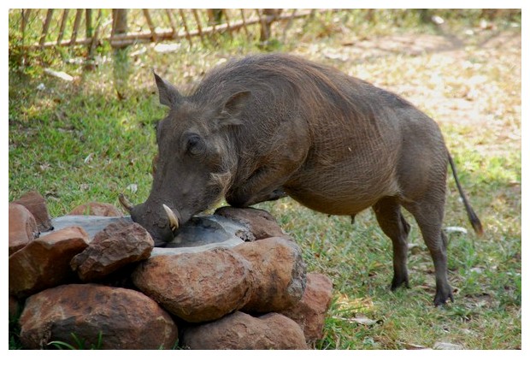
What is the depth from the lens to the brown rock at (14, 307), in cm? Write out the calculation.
Edge pixels: (11, 295), (11, 320)
Physical size across the line of sight: about 10.0 cm
Size in the image = 320 - 295 = 25 px
Focal length: about 1600 px
Distance from the camera = focal length * physical size / size in the image = 1600 * 10.0 / 25 = 640.0 cm
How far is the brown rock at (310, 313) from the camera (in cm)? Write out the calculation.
Edge pixels: (314, 272), (311, 345)
Physical size across the line of sight: about 36.0 cm
Size in the image = sqrt((314 - 311)^2 + (345 - 272)^2) = 73 px
Distance from the camera = focal length * physical size / size in the image = 1600 * 36.0 / 73 = 789.0 cm
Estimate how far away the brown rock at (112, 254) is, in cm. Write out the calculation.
Edge pixels: (71, 267), (148, 233)
Physical size across the line of sight: about 34.2 cm
Size in the image = sqrt((148 - 71)^2 + (267 - 233)^2) = 84 px
Distance from the camera = focal length * physical size / size in the image = 1600 * 34.2 / 84 = 651.4 cm
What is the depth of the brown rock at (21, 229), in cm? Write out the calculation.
Edge pixels: (10, 202), (10, 255)
Physical size across the line of sight: about 22.2 cm
Size in the image = 255 - 202 = 53 px
Distance from the camera = focal length * physical size / size in the image = 1600 * 22.2 / 53 = 670.2 cm
